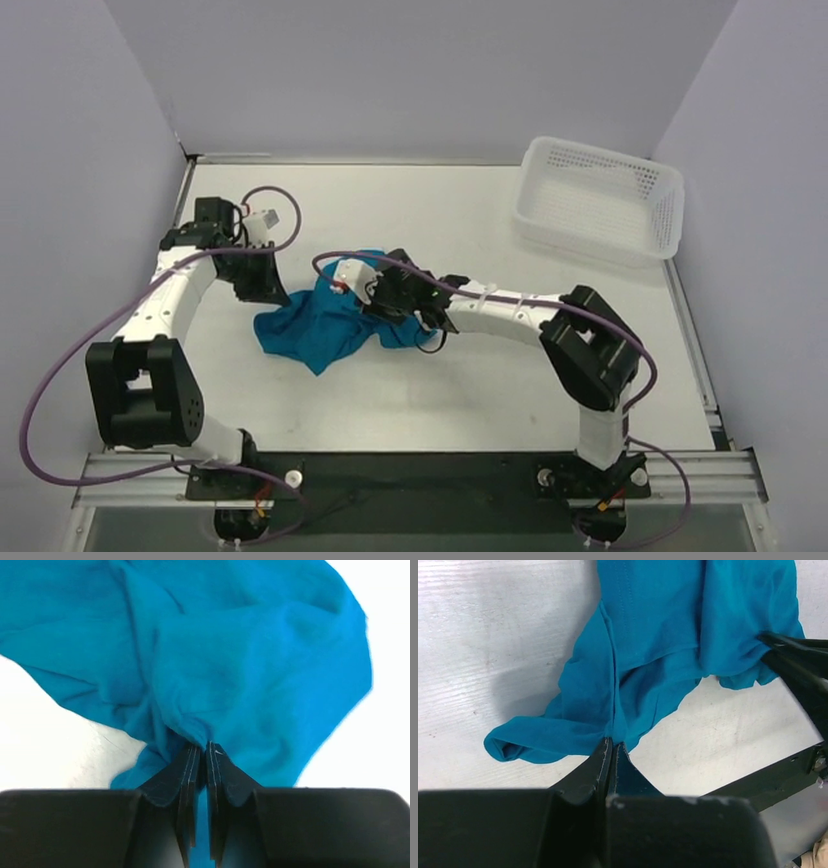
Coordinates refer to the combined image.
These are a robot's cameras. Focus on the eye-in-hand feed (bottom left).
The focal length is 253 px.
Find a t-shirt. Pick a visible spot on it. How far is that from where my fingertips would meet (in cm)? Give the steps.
Where the fingertips would meet: pixel (198, 744), depth ≈ 14.9 cm
T-shirt: pixel (256, 662), depth ≈ 14.9 cm
Ahead = object depth − fingertip depth = 14.9 − 14.9 = 0.0 cm
Right of the fingertips ≈ 3.4 cm
Down from the fingertips ≈ -4.8 cm
Total distance = √(ahead² + right² + down²) = √(0.0² + 3.4² + (-4.8)²) = 5.9 cm
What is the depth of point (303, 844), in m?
0.029
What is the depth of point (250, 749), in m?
0.165
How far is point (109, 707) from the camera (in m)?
0.166
